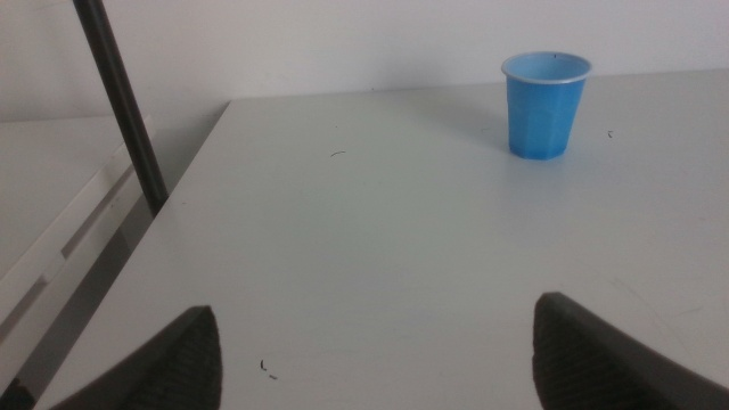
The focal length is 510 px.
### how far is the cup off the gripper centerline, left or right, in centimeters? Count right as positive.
14.7

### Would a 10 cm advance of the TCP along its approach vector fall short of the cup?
Yes

